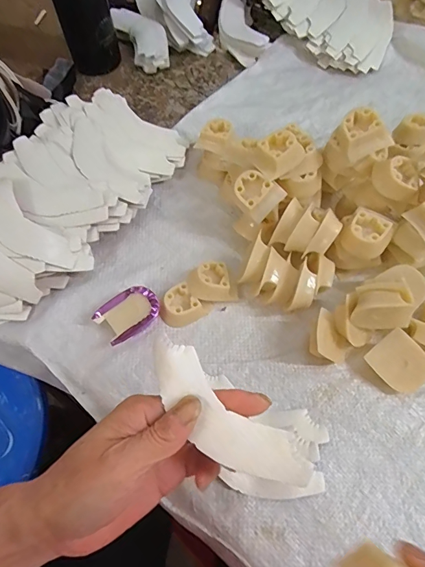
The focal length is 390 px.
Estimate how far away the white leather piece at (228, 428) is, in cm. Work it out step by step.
Opposite edges: (156, 347), (308, 484)
True span ≈ 11.5 cm
Apparent span = sqrt((308 - 156)^2 + (484 - 347)^2) = 205 px
Distance = focal length * true span / apparent span = 390 * 11.5 / 205 = 21.9 cm
